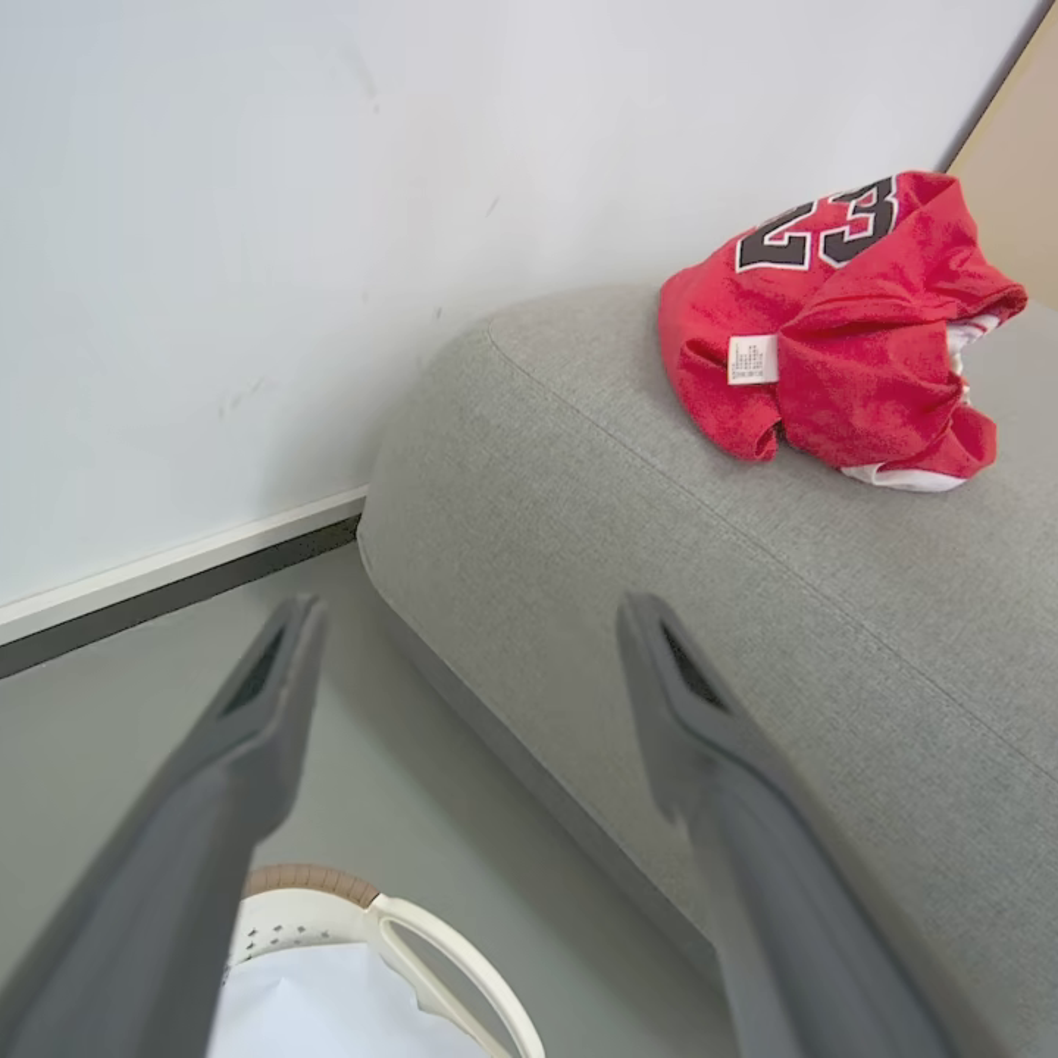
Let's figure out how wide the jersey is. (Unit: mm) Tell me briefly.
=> Somewhere near 188 mm.
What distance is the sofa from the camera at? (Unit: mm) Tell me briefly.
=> Approximately 364 mm.
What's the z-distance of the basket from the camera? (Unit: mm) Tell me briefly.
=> About 359 mm from the camera.
